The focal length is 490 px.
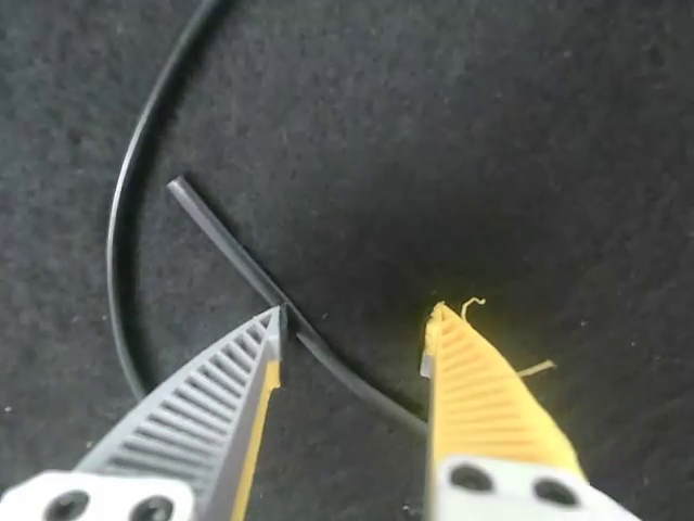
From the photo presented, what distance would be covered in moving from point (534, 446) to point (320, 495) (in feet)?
0.252

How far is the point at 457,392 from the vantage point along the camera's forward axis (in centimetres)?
9.5

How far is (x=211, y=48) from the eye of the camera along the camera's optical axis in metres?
0.096

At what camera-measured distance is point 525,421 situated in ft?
0.288

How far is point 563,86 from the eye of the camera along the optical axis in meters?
0.098

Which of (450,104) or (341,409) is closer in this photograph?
(450,104)

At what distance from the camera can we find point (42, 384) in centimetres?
12.8

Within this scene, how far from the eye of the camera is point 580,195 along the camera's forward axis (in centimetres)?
10.7

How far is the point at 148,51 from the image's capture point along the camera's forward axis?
0.096m

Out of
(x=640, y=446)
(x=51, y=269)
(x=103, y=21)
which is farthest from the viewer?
(x=640, y=446)

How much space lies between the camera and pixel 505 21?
9.3 centimetres

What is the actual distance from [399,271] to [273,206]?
0.107 feet

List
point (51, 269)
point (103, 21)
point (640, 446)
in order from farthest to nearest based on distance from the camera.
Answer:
point (640, 446)
point (51, 269)
point (103, 21)

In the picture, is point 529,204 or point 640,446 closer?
point 529,204

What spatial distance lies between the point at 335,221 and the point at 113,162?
4.9 cm

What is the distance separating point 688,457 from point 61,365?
17.2 cm

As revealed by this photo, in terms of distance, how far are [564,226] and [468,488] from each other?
2.47 inches

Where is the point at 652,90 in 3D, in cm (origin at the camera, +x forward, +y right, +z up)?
(9.9, 6.3, 3.3)

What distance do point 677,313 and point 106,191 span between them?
0.135 metres

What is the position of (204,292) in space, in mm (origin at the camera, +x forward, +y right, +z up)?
(116, -31, -9)

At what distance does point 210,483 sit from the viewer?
7.6 cm

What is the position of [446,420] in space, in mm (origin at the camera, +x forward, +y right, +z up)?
(88, 20, -30)

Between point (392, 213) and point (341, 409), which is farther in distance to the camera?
point (341, 409)
